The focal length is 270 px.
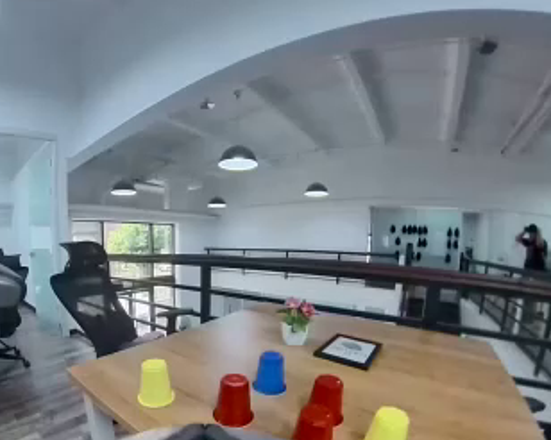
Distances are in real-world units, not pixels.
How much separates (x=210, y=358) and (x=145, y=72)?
7.778 ft

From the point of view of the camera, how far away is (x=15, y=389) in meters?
1.158

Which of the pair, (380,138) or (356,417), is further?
(380,138)

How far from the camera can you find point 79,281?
1.152m

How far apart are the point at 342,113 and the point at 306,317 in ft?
16.453

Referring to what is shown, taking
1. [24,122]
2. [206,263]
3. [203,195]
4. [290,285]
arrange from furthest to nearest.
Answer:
[203,195] → [290,285] → [24,122] → [206,263]

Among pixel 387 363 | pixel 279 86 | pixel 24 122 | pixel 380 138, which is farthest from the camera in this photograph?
pixel 380 138

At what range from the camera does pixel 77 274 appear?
116.5cm

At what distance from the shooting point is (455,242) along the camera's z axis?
5.884 meters

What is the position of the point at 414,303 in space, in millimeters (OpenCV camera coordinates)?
(2738, 1460, 5037)

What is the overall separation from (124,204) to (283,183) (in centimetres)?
370.6

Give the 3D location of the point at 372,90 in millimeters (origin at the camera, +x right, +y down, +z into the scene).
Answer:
(1600, -2111, 4472)

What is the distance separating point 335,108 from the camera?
16.224 feet

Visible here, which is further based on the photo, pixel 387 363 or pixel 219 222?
pixel 219 222

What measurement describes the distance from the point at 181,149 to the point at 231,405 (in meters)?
6.107

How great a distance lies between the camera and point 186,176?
21.864ft

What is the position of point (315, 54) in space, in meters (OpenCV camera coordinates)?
(0.253, -0.932, 1.533)

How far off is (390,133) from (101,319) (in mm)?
6021

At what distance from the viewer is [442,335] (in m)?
0.943

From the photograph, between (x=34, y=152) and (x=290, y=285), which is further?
(x=290, y=285)

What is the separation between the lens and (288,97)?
459.4 cm

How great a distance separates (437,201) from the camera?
5.624 m

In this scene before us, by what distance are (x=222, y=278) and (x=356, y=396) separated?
7.045 m
